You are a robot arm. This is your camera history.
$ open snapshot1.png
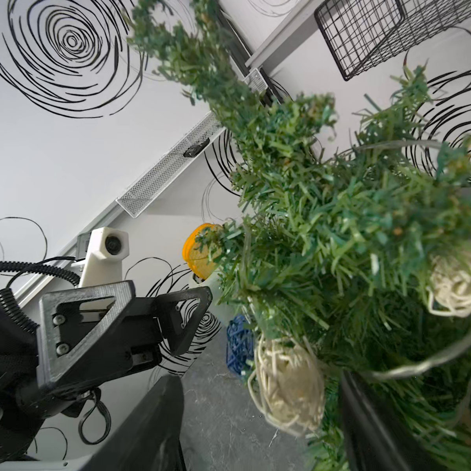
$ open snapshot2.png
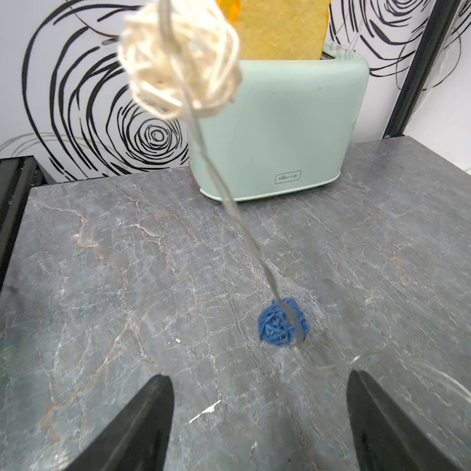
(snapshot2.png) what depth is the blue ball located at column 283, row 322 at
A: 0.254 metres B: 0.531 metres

A

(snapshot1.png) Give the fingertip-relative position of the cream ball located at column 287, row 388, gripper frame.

0.010 metres right / 0.003 metres down / 0.001 metres forward

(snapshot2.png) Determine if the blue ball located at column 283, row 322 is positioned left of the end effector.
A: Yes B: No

B

